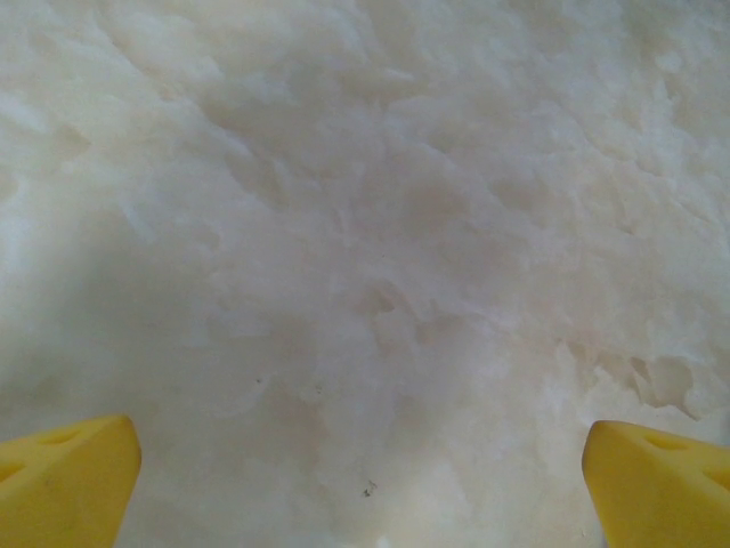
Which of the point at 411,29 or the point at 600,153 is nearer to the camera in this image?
the point at 411,29

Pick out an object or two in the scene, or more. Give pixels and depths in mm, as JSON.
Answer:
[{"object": "counter", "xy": [365, 228], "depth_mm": 180}]

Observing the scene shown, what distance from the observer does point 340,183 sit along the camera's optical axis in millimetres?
181

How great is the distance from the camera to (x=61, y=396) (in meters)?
0.132

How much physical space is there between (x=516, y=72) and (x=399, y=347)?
0.525ft

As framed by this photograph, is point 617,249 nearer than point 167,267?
No

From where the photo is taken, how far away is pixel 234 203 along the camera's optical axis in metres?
0.164

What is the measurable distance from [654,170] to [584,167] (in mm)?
52

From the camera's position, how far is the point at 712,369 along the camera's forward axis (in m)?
0.225

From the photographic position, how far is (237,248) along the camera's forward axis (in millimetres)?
161

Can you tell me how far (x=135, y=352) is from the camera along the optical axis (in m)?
0.142

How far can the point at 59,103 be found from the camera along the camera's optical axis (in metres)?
0.153

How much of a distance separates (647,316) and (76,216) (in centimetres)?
24.9

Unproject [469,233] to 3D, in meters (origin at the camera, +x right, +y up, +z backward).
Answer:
(0.049, 0.019, -0.196)

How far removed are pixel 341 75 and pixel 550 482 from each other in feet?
0.624

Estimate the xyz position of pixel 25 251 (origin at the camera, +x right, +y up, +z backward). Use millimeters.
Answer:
(-104, 8, -138)

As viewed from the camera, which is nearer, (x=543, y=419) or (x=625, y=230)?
(x=543, y=419)

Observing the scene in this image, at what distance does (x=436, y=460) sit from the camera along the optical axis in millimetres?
165
